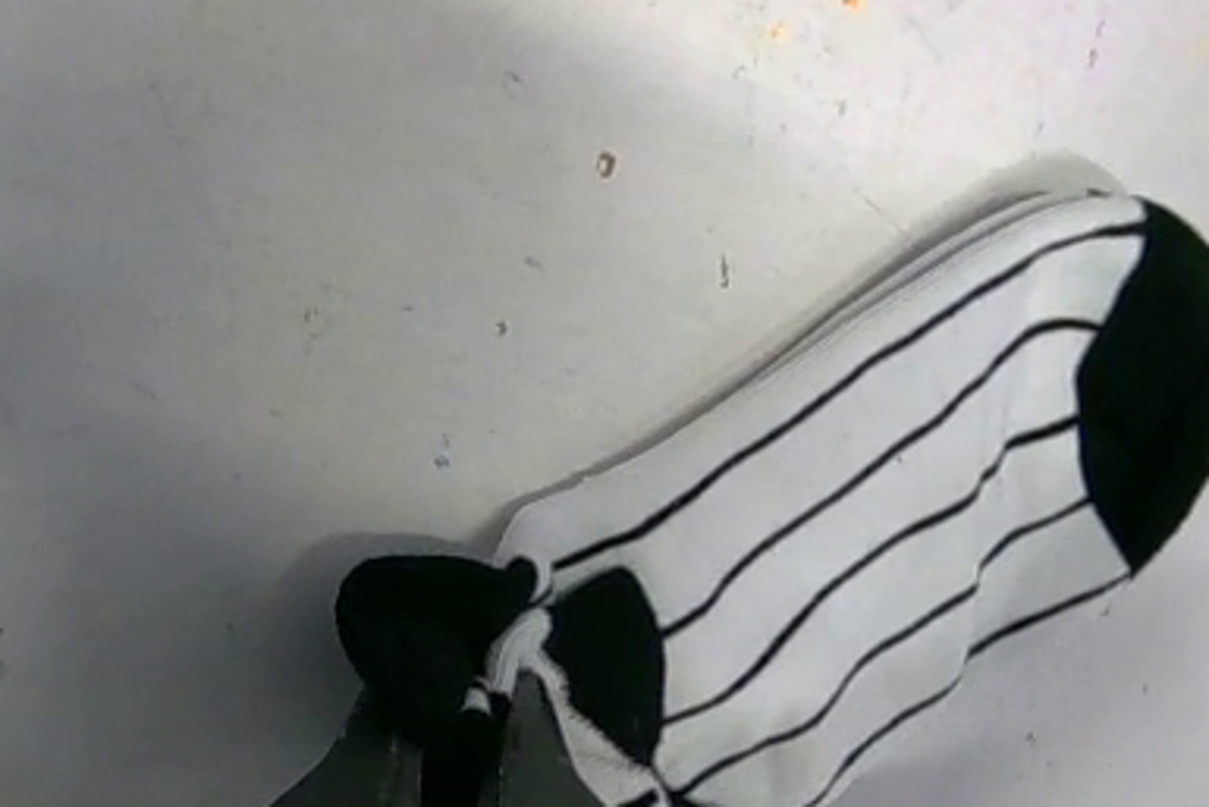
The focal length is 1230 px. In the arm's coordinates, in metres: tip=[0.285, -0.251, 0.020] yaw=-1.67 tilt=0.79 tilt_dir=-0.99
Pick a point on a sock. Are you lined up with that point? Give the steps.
Sock: at (978, 447)
Spot straight below the gripper: (426, 660)
Error right in the picture ≈ 0.098 m
Error up in the picture ≈ 0.012 m
Picture right, in the arm's axes = (cos(yaw), sin(yaw)) = (cos(-1.67), sin(-1.67)) = (-0.099, -0.995)
Picture up, in the arm's axes = (-sin(yaw), cos(yaw)) = (0.995, -0.099)
Move = error right × picture right + error up × picture up = 0.098 × (-0.099, -0.995) + 0.012 × (0.995, -0.099) = (0.002, -0.099) m
Target = tip + move = (0.285, -0.251) + (0.002, -0.099) = (0.287, -0.350) m
Length of the move = √(0.002² + (-0.099)²) = 0.099 m
Lined up (within 0.02 m)? 0.099 ≥ 0.02, so no
